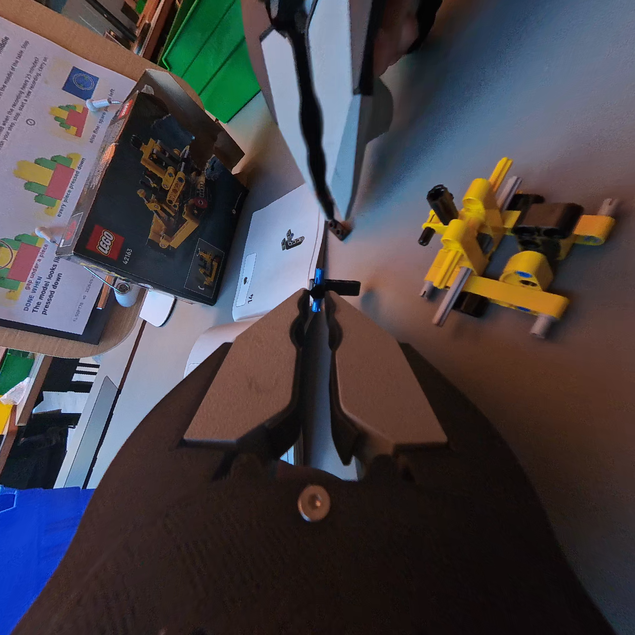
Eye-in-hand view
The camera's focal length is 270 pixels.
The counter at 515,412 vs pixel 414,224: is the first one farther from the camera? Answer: no
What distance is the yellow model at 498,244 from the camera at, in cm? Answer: about 12.2 centimetres
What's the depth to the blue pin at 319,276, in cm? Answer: about 14.5 centimetres
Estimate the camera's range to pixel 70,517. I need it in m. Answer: about 0.212 metres
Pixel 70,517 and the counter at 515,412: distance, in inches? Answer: about 12.6 inches
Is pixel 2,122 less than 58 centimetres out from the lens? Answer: yes
